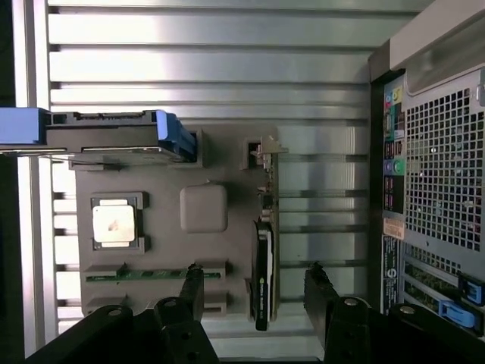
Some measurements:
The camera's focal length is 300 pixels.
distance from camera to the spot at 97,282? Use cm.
29.7 cm
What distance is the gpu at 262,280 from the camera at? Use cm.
25.2 cm
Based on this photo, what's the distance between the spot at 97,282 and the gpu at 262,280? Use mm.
169 mm
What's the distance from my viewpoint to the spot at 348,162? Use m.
0.331 m
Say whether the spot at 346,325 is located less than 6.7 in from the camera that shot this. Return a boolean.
True
